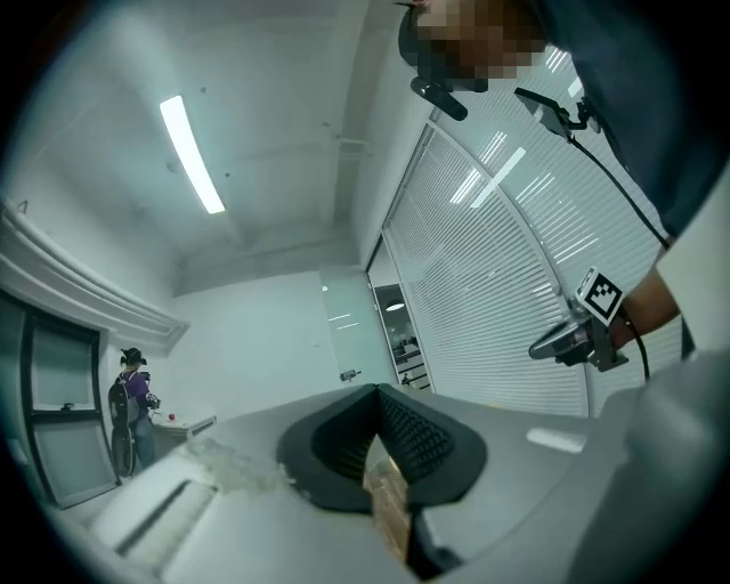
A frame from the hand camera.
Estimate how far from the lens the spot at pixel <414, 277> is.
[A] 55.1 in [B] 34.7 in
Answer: A
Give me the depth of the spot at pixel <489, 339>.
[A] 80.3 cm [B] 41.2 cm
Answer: A
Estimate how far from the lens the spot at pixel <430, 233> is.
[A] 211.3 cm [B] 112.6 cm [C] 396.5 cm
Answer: B
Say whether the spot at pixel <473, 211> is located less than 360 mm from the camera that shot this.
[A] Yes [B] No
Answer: B
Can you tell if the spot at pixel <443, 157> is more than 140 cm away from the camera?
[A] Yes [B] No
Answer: B
